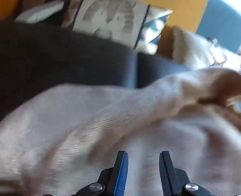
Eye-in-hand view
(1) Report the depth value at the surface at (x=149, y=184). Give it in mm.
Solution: 137 millimetres
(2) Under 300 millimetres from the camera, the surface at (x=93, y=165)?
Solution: yes
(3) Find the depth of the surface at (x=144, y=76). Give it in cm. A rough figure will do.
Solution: 35 centimetres
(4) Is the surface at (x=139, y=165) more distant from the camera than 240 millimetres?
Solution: no
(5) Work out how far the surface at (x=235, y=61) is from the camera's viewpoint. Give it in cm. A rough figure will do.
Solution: 82 centimetres
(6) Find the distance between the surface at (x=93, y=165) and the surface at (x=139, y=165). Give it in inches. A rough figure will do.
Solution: 2 inches
